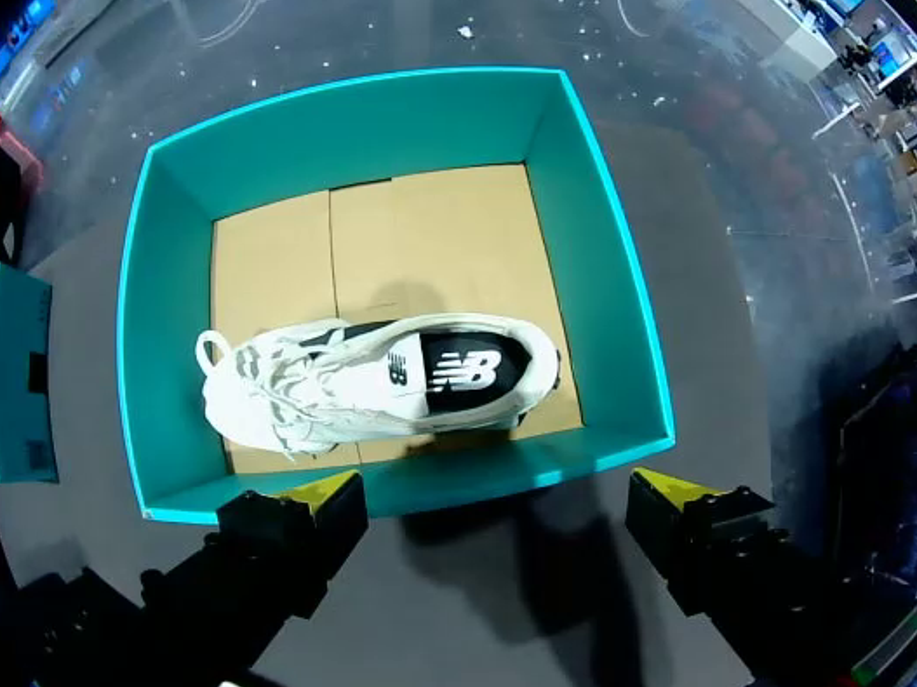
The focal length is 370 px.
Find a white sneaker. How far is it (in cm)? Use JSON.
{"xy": [317, 386], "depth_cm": 22.9}
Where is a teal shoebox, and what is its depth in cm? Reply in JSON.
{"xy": [355, 131], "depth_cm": 26.4}
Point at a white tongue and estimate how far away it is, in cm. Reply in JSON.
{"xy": [390, 383], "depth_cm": 22.2}
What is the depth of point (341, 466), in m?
0.30
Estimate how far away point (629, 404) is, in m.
0.25
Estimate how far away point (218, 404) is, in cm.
23.1
